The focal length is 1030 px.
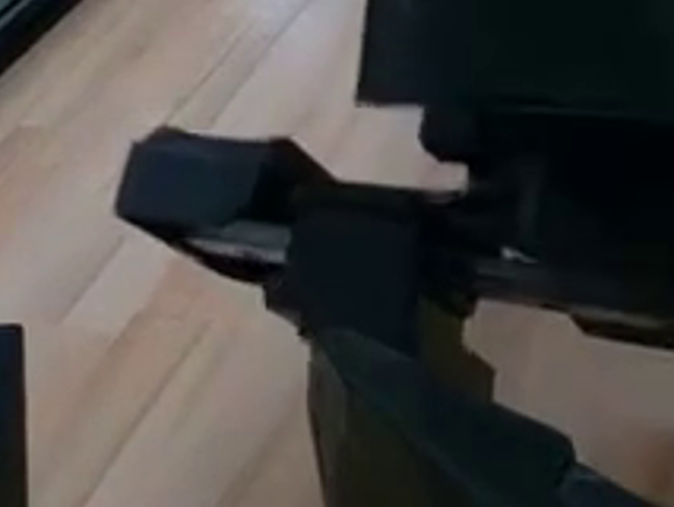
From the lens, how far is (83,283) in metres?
0.337

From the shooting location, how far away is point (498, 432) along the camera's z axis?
0.088 metres

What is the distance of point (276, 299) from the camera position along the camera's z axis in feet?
0.609

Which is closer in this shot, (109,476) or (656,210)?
(656,210)

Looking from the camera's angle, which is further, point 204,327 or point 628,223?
point 204,327

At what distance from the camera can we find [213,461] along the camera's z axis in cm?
27.2

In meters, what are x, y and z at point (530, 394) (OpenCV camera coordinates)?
(0.047, 0.035, 0.276)

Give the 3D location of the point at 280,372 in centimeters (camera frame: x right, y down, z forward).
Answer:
(-1.7, 3.3, 29.3)

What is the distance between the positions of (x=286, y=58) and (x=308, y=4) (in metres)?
0.047

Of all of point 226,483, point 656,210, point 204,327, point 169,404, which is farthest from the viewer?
point 204,327

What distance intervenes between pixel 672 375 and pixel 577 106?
0.528ft

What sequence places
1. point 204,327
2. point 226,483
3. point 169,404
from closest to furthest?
point 226,483 → point 169,404 → point 204,327

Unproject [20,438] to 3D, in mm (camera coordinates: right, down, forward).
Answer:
(-26, 16, 83)

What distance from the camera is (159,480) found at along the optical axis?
0.884ft

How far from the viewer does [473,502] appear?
7.8 cm

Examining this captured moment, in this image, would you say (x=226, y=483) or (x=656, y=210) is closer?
(x=656, y=210)

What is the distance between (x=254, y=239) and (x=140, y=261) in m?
0.157

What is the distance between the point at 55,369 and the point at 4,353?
0.732 feet

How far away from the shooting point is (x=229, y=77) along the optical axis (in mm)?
428

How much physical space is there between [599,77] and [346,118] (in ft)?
0.862

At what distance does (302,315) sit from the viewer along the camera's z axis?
182 millimetres

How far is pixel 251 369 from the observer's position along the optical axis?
0.971 ft
